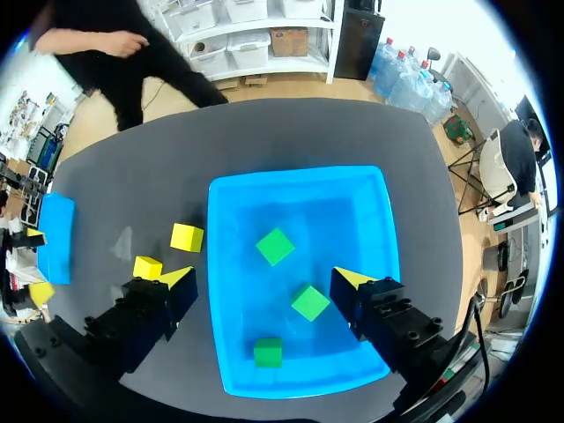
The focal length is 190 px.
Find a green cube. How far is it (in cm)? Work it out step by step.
Position in the image: (275, 246)
Endpoints: (263, 256), (286, 237)
Size in the image = √((286 - 263)² + (256 - 237)²) = 30 px
Actual size ≈ 2.9 cm
Depth = focal length × actual size / size in the image = 190 × 2.9 / 30 = 18.4 cm
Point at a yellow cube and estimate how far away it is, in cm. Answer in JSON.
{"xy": [187, 238], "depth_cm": 20.1}
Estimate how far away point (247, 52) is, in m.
0.936
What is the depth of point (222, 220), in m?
0.177
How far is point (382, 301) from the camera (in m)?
0.063
